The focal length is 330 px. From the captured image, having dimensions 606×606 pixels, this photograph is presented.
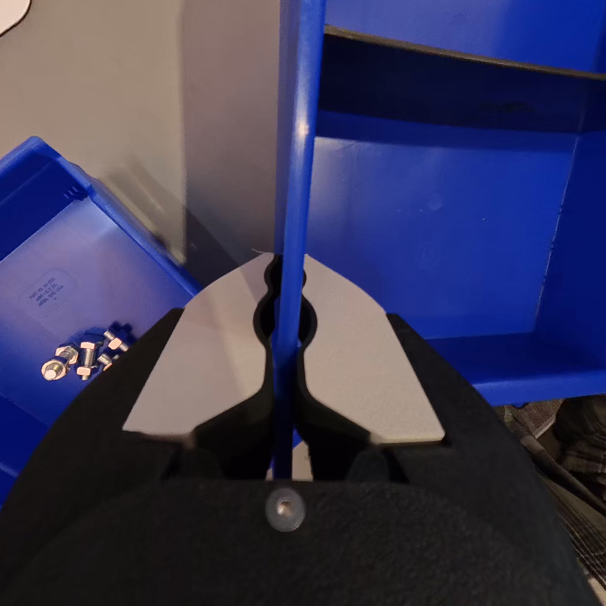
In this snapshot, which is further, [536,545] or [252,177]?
[252,177]

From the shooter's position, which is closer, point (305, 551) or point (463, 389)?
point (305, 551)

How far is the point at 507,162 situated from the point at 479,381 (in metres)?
0.12

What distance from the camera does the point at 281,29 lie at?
0.12 meters

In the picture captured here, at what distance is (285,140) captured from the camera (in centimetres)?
9.3

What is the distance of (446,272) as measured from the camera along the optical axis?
20.3 centimetres

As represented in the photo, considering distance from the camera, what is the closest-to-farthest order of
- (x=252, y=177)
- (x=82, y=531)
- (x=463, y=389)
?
(x=82, y=531) → (x=463, y=389) → (x=252, y=177)

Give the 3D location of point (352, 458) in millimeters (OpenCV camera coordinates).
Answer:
(10, 32, 71)

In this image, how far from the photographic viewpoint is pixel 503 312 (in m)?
0.22

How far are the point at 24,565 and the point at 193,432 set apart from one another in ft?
0.09

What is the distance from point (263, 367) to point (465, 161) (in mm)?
172

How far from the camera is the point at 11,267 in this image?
0.25 meters

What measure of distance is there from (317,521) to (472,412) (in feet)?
0.13

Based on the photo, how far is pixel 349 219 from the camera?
0.18m

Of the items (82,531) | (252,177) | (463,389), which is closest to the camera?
(82,531)

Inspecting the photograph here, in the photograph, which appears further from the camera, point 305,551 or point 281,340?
point 281,340

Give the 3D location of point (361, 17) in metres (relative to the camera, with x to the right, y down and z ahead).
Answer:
(0.027, -0.132, 0.144)

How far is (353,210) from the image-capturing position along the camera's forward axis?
17.6 cm

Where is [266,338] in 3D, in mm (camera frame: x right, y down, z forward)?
(-12, 11, 106)

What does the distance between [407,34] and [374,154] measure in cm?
5.5

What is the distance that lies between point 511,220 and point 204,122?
23.3 cm

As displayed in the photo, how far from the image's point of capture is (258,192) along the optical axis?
11.13 inches

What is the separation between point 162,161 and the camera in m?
0.25
